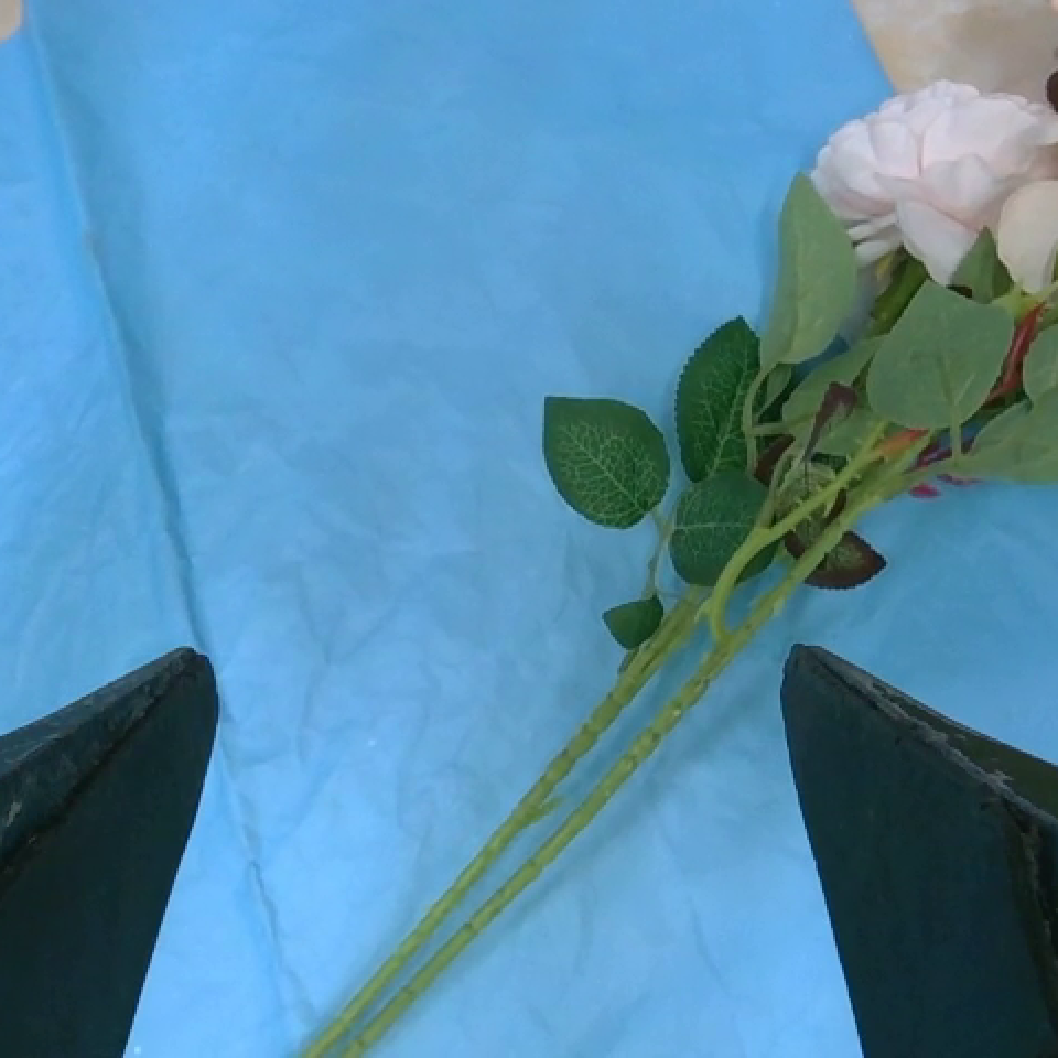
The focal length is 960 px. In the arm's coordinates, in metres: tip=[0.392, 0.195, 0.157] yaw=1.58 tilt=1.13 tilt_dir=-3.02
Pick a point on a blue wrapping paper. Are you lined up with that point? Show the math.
Blue wrapping paper: at (115, 307)
Spot straight below the gripper: (604, 714)
Error right in the picture ≈ -0.176 m
Error up in the picture ≈ 0.147 m
Picture right, in the arm's axes = (cos(yaw), sin(yaw)) = (cos(1.58), sin(1.58)) = (-0.009, 1.000)
Picture up, in the arm's axes = (-sin(yaw), cos(yaw)) = (-1.000, -0.009)
Move = error right × picture right + error up × picture up = -0.176 × (-0.009, 1.000) + 0.147 × (-1.000, -0.009) = (-0.145, -0.177) m
New position = tip + move = (0.392, 0.195) + (-0.145, -0.177) = (0.247, 0.018) m
Length of the move = √((-0.145)² + (-0.177)²) = 0.229 m
Lined up (within 0.02 m)? 0.229 ≥ 0.02, so no
